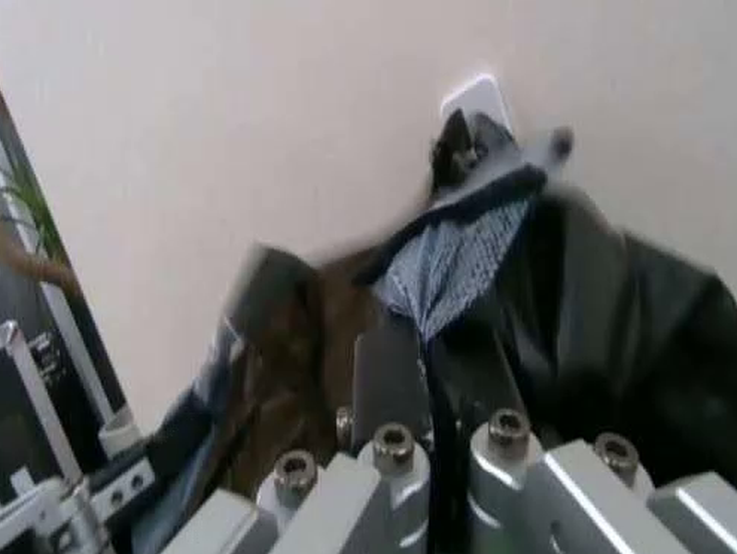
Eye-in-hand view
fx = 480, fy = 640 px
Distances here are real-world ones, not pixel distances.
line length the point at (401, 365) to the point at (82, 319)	141.3 centimeters.
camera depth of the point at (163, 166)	56.1 centimeters.
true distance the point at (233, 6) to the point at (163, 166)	17.3 centimeters.
